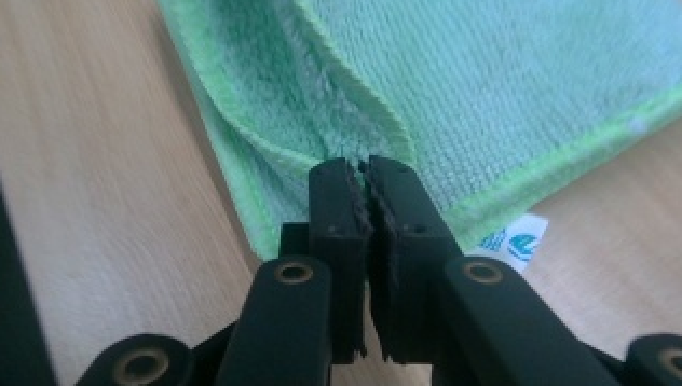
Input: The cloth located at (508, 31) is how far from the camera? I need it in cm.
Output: 12.4
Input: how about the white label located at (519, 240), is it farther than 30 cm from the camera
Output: no
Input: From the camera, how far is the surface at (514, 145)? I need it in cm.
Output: 10.8
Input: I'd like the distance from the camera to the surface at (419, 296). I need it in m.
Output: 0.074
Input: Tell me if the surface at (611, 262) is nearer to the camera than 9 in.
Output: yes
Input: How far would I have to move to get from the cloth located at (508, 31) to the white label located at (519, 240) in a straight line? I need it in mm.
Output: 57
